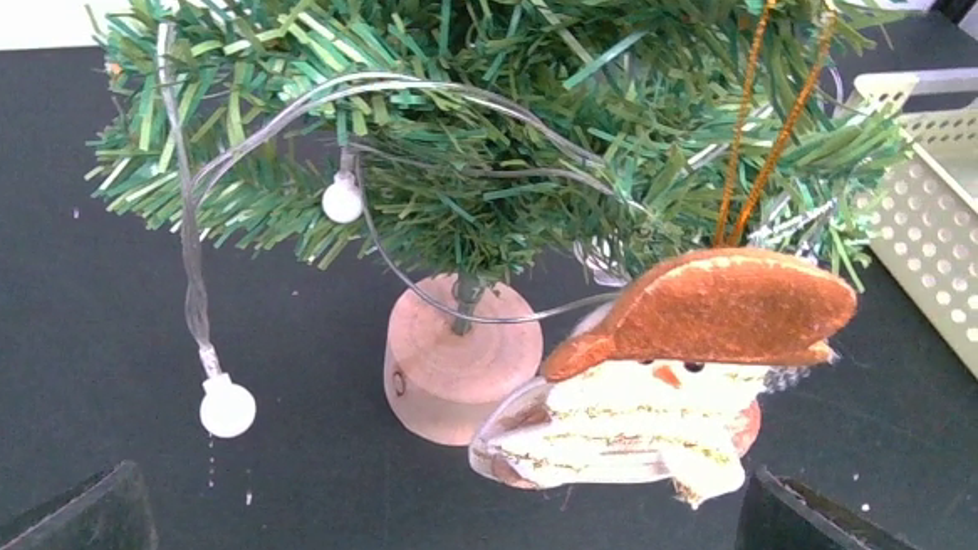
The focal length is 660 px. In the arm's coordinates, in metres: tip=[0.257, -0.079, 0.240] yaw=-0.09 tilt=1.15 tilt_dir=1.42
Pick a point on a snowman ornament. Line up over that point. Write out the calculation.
Snowman ornament: pixel (658, 411)
Spot straight below the gripper: below the image
Offset right in the image ≈ 0.054 m
Offset up in the image ≈ 0.039 m
Image right, in the arm's axes = (cos(yaw), sin(yaw)) = (cos(-0.09), sin(-0.09)) = (0.996, -0.090)
Image up, in the arm's axes = (-sin(yaw), cos(yaw)) = (0.090, 0.996)
Move = offset right × image right + offset up × image up = 0.054 × (0.996, -0.090) + 0.039 × (0.090, 0.996) = (0.057, 0.034) m
Target = tip + move = (0.257, -0.079) + (0.057, 0.034) = (0.314, -0.045) m
Distance to move = √(0.057² + 0.034²) = 0.066 m
Lined up already (within 0.02 m)? 0.066 ≥ 0.02, so no
